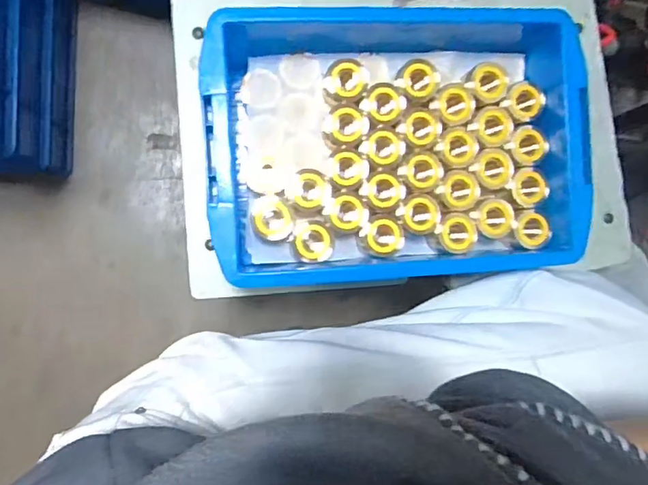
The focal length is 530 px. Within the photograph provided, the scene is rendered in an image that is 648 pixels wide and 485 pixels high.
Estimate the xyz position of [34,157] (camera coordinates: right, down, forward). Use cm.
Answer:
(-44.8, -13.2, 81.6)

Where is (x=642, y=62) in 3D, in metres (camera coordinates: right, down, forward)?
(0.436, -0.247, 0.720)

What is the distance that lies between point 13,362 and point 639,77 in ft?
3.62

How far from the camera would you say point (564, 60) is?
1.639ft

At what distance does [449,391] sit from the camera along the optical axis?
0.24m

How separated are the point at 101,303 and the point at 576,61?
813 mm

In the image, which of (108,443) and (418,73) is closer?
(108,443)

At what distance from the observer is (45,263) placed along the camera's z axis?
0.95 metres

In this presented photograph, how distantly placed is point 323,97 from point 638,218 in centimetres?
83.2

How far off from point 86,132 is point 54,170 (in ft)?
0.29

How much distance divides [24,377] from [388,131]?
80.2cm

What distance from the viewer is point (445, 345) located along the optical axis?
0.43 m

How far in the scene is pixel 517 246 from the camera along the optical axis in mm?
542

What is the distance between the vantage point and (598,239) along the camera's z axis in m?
0.64

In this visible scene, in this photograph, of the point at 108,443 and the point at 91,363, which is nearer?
the point at 108,443

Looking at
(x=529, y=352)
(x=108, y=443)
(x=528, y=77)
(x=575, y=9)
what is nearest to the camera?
(x=108, y=443)

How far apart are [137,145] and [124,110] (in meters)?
0.07

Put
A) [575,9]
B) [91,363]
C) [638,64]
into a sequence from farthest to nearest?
[91,363] > [638,64] > [575,9]

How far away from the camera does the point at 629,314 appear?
1.427ft

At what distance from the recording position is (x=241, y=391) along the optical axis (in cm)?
42.1

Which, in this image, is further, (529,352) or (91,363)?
(91,363)

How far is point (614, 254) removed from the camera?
0.63 m

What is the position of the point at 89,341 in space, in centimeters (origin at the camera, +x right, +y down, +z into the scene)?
(-41.2, 17.4, 92.2)
